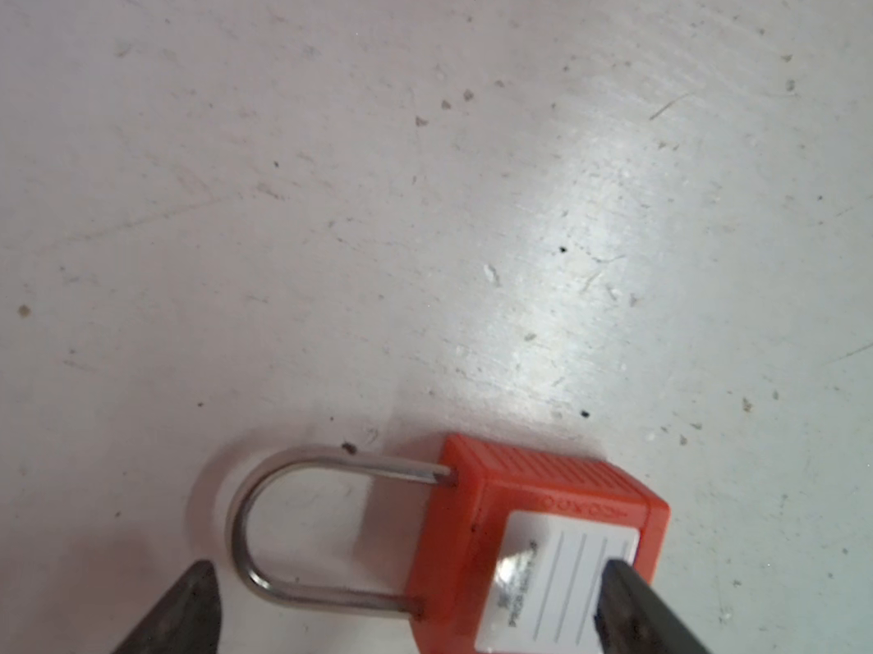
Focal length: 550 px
is the red plastic padlock at column 503, row 506 on the right or left of the robot hand in this shot?
right
Would the gripper fingertips overshoot the red plastic padlock at column 503, row 506 given a forward move of 3.4 cm? Write 1 for yes and 0 for no.
1
